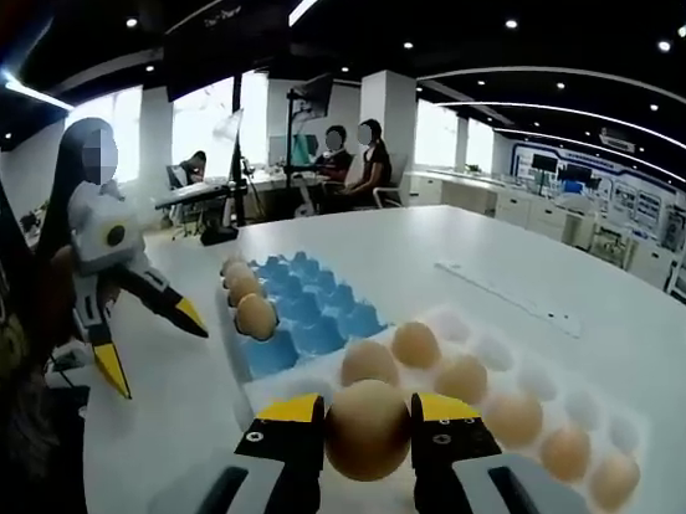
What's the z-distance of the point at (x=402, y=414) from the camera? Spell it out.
Nine centimetres.
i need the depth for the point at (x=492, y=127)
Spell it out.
Five hundred fifty-nine centimetres.
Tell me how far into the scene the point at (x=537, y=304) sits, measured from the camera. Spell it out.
Thirty-three centimetres.
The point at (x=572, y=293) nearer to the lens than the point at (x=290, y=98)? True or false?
True.
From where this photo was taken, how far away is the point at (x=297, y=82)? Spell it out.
Four hundred four centimetres.
